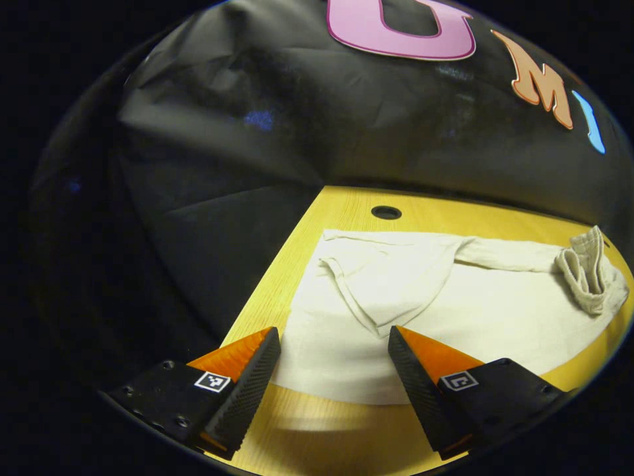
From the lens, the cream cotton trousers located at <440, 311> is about 0.157 metres away.
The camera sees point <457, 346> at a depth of 0.122 metres.
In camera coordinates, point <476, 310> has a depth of 0.147 metres.
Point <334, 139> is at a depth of 0.380 metres.
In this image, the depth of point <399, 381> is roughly 0.109 metres.
